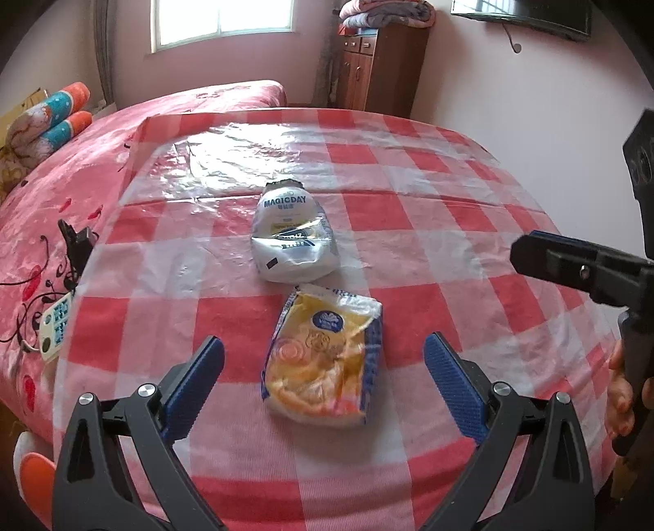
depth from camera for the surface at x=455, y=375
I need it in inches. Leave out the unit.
3.0
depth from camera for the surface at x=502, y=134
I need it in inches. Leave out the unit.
26.4
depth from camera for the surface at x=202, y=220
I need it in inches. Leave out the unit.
7.6
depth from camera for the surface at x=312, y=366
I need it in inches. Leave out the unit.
4.7
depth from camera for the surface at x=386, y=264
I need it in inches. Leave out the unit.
7.1
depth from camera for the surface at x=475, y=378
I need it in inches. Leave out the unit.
2.8
